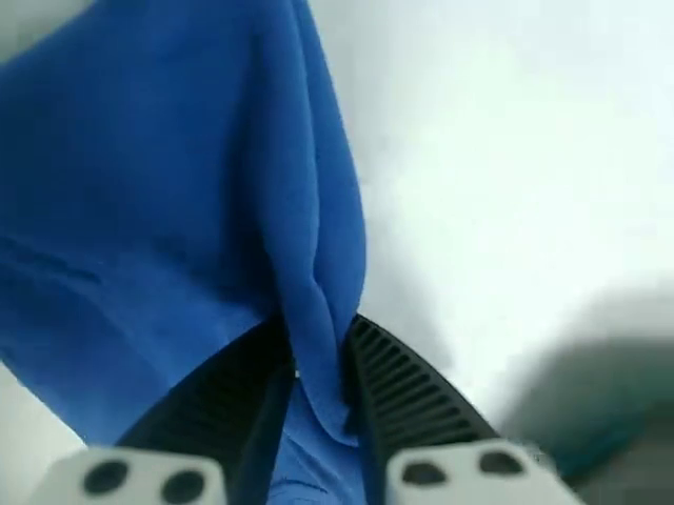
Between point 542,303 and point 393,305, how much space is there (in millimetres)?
47

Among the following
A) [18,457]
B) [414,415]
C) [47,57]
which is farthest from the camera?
[18,457]

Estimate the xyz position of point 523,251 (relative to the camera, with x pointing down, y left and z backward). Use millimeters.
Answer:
(0, -53, -144)

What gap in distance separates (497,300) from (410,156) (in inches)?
2.18

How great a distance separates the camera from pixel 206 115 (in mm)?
122

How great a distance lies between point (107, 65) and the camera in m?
0.115

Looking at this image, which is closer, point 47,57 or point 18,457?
point 47,57

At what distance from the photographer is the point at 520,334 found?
157mm

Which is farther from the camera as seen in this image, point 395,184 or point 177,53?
point 395,184

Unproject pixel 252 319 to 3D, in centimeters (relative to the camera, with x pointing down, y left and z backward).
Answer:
(2.0, 2.9, -14.3)

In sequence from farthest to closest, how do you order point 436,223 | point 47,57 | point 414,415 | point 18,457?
point 18,457, point 436,223, point 47,57, point 414,415

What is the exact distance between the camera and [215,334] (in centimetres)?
14.6

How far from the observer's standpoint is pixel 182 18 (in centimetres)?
11.1

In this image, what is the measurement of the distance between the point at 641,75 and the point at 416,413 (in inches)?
3.99

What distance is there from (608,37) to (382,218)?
0.073m

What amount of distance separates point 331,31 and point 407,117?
0.095 ft

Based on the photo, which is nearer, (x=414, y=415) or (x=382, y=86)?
(x=414, y=415)

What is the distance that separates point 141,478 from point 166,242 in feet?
0.254

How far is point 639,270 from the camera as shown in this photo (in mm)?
144

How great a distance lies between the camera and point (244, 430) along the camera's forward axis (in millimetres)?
86

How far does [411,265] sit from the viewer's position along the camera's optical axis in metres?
0.148

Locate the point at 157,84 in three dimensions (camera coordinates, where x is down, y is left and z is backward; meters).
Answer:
(-0.042, 0.047, -0.118)

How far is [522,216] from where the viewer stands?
0.455 ft
